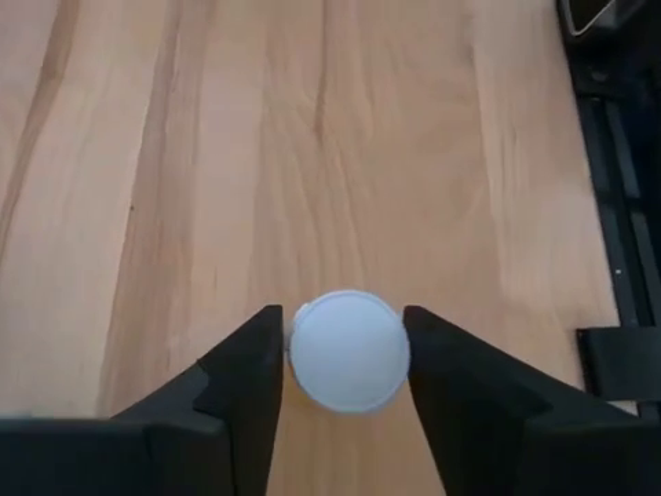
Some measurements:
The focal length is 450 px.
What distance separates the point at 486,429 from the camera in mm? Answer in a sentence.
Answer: The depth of the point at 486,429 is 68mm.
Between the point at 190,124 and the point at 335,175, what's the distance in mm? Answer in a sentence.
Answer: As the crow flies, the point at 190,124 to the point at 335,175 is 62mm.
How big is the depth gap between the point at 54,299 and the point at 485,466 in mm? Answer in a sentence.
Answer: Along the optical axis, the point at 54,299 is offset behind the point at 485,466 by 78mm.
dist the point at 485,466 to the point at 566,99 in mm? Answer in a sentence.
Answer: As the crow flies, the point at 485,466 to the point at 566,99 is 184mm.
